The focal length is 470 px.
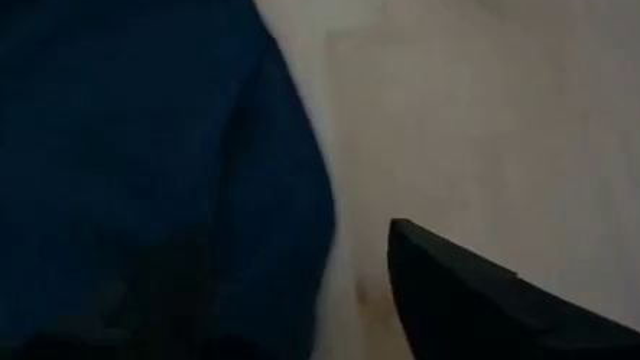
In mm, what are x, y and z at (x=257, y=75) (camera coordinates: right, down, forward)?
(-27, -44, 197)

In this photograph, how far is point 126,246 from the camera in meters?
0.176

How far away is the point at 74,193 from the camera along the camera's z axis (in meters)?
0.181

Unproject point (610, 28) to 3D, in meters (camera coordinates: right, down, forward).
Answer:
(0.112, -0.059, 0.191)

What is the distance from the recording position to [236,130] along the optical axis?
0.189 metres

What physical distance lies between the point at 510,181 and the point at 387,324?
67 mm

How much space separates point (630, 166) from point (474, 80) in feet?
0.198

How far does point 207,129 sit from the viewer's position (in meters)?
0.186

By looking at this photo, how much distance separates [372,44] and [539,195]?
8.7 centimetres

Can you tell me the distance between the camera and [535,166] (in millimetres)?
176

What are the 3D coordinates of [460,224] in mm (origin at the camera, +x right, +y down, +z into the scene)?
(49, 16, 172)

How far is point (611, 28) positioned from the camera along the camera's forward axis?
0.190 m

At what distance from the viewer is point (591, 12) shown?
193mm

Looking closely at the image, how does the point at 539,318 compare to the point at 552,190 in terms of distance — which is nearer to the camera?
the point at 539,318

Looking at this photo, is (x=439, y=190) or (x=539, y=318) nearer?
(x=539, y=318)

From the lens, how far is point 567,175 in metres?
0.174

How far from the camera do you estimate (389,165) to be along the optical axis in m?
0.180

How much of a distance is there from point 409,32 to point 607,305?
0.396 feet

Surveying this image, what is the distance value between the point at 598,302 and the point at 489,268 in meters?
0.100

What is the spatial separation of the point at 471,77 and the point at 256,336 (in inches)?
4.99
